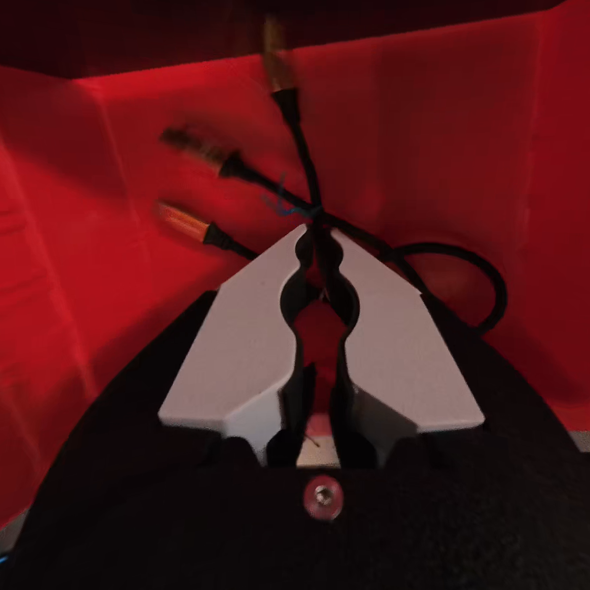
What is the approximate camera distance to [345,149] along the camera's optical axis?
139 millimetres

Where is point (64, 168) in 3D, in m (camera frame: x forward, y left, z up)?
(0.132, 0.087, 0.049)

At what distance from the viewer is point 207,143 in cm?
14.6

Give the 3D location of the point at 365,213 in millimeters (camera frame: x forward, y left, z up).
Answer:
(149, -33, 37)

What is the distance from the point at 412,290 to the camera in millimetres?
95

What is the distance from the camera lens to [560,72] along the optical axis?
108 mm

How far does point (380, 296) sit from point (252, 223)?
86 mm

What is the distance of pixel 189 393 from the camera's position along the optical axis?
2.85 inches

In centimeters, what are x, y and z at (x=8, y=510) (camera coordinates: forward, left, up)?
(12.0, 8.8, -6.6)

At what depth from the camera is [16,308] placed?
11.9 cm

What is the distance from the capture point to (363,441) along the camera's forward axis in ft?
0.536

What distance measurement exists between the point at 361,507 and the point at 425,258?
4.90 inches

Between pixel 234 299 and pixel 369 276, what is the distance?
40 mm

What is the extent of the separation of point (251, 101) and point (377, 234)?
7.9 cm

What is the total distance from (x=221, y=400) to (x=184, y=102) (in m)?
0.129

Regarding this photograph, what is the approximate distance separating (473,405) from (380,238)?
0.317 ft

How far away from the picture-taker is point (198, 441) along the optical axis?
2.56 inches

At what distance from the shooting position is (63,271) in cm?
13.4
